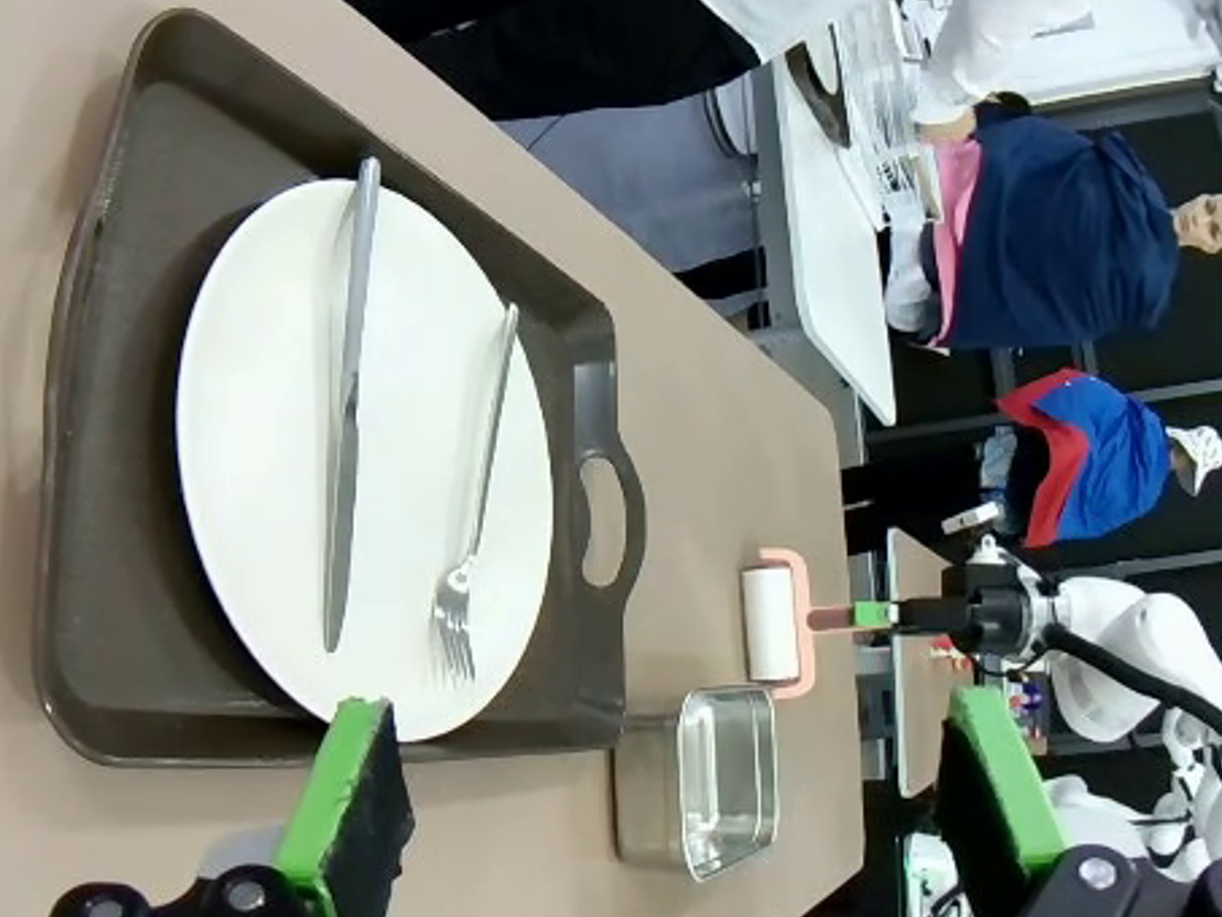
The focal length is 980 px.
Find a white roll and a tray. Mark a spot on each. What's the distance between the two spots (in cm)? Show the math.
White roll: at (772, 613), depth ≈ 87.3 cm
Tray: at (149, 681), depth ≈ 31.4 cm
Gap across the image ≈ 29.5 cm
Depth gap = 87.3 − 31.4 = 55.9 cm
Straight-line distance = √(gap across the image² + depth gap²) = √(29.5² + 55.9²) = 63.2 cm
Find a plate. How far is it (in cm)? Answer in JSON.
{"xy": [257, 424], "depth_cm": 36.8}
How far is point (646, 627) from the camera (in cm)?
69.3
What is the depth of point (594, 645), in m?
0.59
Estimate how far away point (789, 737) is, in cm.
94.2
